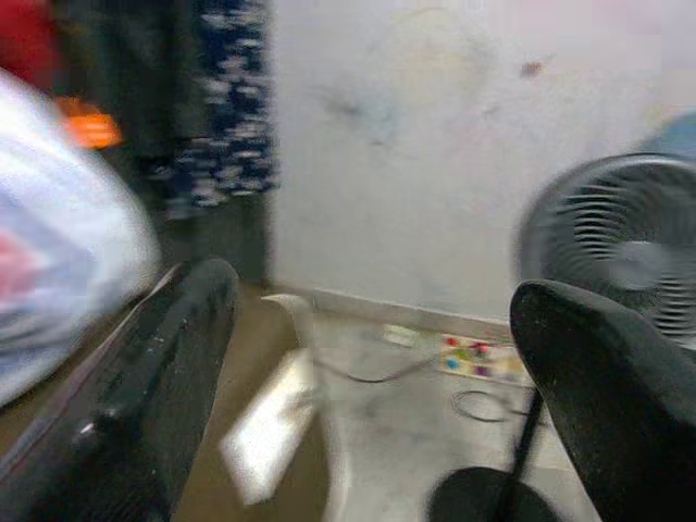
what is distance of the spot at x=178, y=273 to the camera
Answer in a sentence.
It's roughly 84 mm from the lens.
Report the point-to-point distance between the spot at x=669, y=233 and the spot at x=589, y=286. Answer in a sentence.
They're about 109 mm apart.
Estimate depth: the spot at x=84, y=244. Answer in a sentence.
It's 310 mm away.
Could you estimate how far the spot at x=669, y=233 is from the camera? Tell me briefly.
About 535 mm from the camera.
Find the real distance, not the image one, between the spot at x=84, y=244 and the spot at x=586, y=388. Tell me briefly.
329 mm or so.
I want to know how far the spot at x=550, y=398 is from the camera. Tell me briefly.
Looks like 86 mm.
